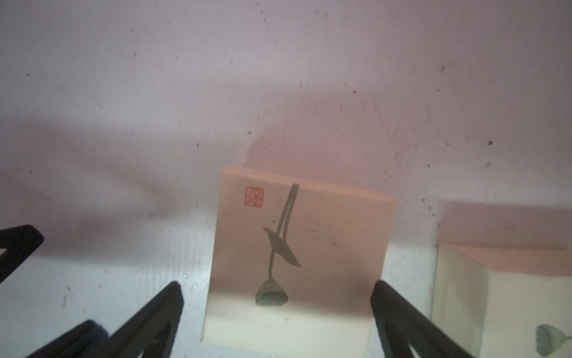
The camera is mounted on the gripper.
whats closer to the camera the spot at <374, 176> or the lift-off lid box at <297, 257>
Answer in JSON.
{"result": "lift-off lid box at <297, 257>"}
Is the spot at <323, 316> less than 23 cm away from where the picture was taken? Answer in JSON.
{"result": true}
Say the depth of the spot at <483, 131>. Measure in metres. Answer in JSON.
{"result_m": 0.124}
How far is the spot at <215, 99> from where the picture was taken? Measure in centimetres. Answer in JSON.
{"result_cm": 13.0}
